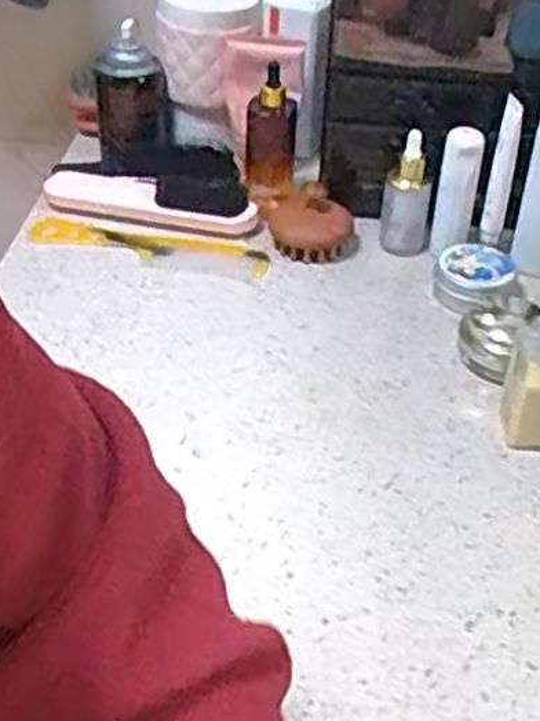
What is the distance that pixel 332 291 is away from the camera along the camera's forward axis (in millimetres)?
797

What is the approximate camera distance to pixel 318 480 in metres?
0.615

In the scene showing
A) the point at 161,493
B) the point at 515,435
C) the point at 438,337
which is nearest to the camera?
the point at 161,493

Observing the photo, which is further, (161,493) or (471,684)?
(471,684)

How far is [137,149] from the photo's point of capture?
0.930 meters

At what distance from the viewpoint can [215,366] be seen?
70.5 centimetres

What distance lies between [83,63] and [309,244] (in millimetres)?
356

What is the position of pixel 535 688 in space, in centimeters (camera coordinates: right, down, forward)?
(14.0, 17.2, 50.2)

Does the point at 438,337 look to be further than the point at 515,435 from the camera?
Yes

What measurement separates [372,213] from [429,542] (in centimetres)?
40.3

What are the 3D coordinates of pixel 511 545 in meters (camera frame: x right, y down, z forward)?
(0.149, 0.113, 0.579)

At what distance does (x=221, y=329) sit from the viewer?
2.427 feet

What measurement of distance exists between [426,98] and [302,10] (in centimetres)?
17.3

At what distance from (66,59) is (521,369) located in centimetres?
62.4

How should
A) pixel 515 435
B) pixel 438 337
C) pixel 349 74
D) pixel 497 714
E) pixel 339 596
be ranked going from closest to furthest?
pixel 497 714 < pixel 339 596 < pixel 515 435 < pixel 438 337 < pixel 349 74

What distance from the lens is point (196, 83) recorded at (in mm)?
905

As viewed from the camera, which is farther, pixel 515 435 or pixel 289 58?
pixel 289 58

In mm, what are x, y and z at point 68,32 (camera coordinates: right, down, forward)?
(-214, -348, 976)

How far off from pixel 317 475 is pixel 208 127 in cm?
44.1

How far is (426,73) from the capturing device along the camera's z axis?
791 millimetres

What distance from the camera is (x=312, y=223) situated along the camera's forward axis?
81.2cm

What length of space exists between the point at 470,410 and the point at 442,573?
0.148 metres

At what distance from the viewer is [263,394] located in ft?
2.232
